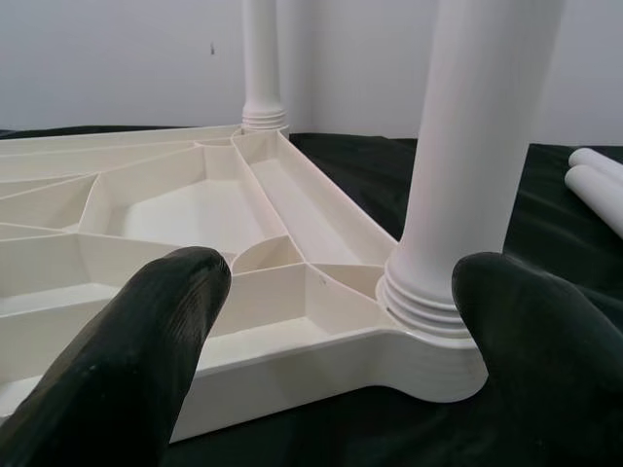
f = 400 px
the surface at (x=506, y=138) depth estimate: 132 millimetres
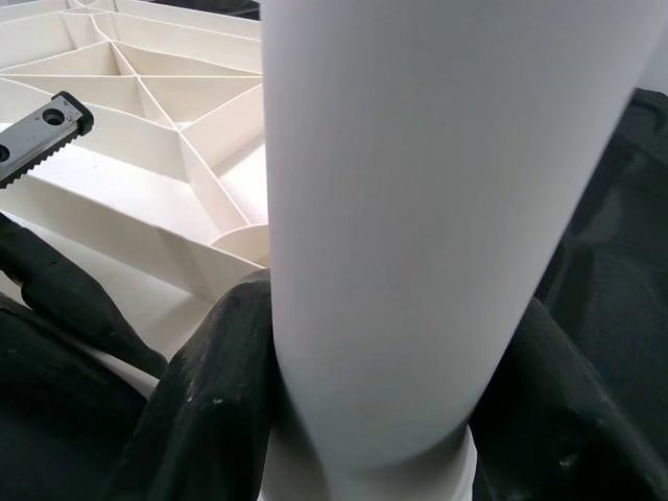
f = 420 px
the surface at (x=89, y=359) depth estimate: 131 millimetres
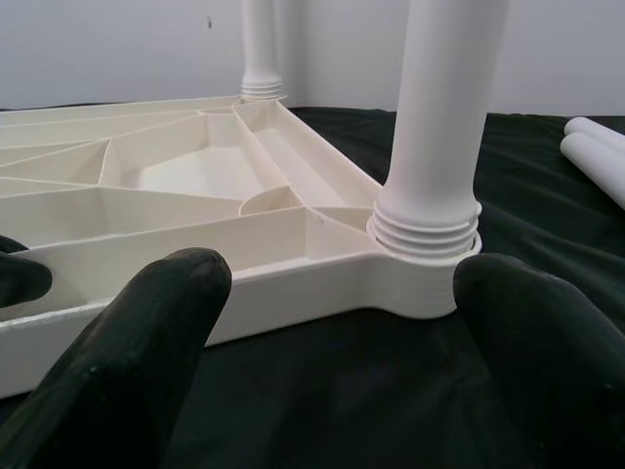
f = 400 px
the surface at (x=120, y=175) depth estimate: 320 millimetres
